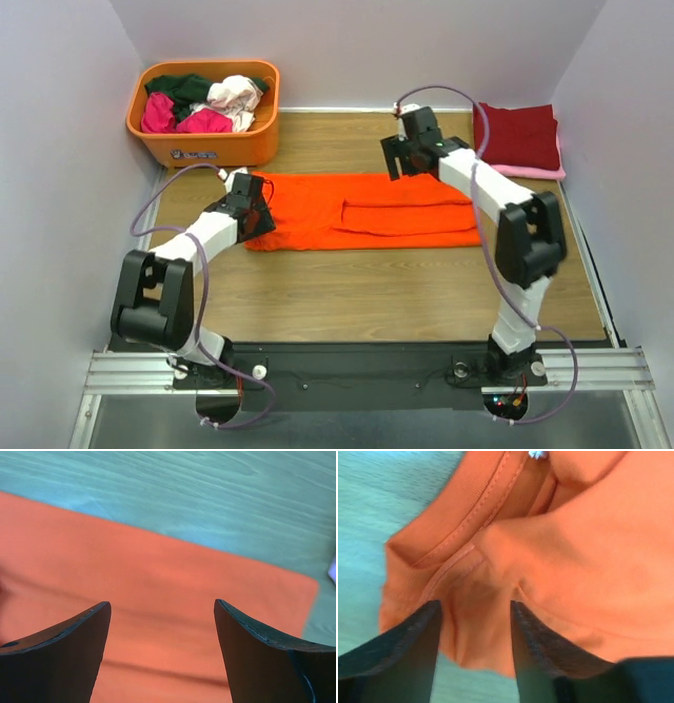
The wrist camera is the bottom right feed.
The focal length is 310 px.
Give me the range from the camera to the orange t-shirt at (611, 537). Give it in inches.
Looks like 5.8 in.
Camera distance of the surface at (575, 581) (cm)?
Close to 15.6 cm.
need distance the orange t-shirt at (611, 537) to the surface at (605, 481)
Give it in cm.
Just about 2.6 cm.
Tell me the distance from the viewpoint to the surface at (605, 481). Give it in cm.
13.6 cm, roughly.
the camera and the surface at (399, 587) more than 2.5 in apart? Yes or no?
yes
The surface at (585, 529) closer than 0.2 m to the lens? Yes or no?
yes
